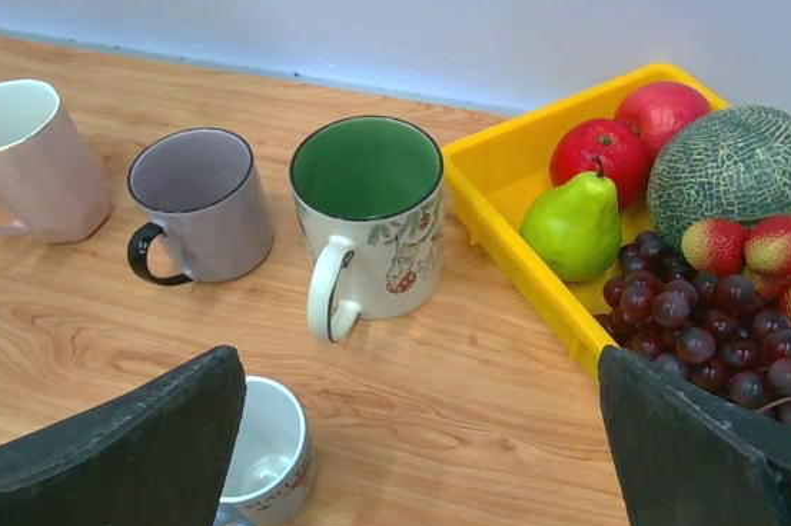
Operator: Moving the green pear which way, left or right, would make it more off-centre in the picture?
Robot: right
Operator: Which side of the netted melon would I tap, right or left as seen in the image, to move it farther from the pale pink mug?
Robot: left
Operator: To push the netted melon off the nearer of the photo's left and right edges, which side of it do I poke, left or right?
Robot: left
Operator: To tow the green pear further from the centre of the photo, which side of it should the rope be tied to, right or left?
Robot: right
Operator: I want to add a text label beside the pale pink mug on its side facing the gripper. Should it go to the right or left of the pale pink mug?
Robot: right
